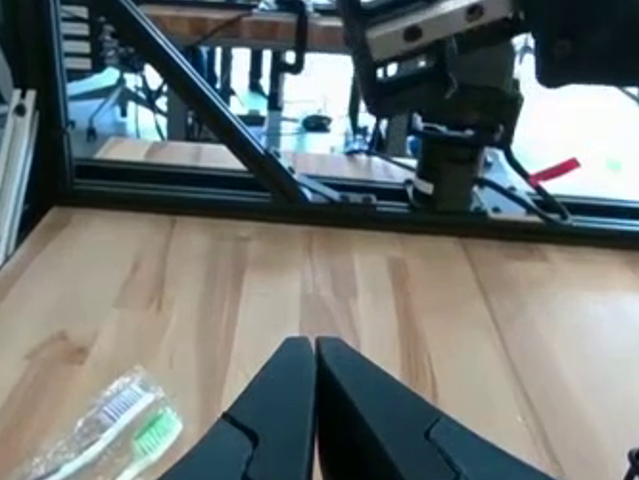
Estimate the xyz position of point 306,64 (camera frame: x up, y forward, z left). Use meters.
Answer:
(0.412, 1.486, 0.035)

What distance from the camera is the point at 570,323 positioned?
0.468 metres

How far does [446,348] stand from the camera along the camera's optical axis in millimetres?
428

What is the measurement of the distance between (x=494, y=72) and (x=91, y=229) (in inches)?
13.83

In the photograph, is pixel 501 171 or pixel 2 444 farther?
pixel 501 171

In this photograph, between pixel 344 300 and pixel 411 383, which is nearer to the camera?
pixel 411 383

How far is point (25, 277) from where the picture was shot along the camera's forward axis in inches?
17.51

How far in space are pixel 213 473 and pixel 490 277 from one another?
0.477m

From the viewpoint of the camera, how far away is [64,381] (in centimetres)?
35.6

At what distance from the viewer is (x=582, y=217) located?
1.928 feet

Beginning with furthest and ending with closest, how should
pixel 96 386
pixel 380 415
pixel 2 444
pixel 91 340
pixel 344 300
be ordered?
pixel 344 300 > pixel 91 340 > pixel 96 386 > pixel 2 444 > pixel 380 415

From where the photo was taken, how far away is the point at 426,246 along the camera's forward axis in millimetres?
546

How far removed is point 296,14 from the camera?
1465 millimetres

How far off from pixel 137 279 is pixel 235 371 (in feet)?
0.418

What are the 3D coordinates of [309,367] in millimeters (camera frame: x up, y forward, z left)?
(-19, 91, 2)

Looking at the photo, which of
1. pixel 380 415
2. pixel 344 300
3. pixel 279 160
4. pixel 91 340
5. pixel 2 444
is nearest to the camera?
pixel 380 415

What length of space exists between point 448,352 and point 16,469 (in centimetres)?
27.3

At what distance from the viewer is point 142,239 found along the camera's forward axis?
0.513m

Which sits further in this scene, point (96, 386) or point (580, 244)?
point (580, 244)

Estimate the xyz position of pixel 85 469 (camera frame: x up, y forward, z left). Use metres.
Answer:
(-0.114, 0.297, 0.117)

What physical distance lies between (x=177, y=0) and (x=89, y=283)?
1242 millimetres

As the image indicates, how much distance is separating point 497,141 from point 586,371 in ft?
0.685

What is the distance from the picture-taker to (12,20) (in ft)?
1.549
